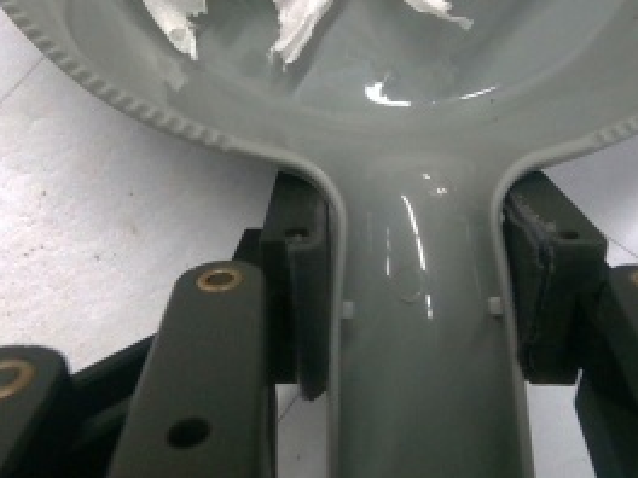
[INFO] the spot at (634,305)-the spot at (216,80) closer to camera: the spot at (634,305)
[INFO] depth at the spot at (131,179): 0.121 meters
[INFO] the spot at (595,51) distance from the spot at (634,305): 0.068 meters
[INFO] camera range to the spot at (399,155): 0.104 meters
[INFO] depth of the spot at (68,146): 0.123 meters
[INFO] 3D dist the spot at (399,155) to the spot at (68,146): 0.074 meters
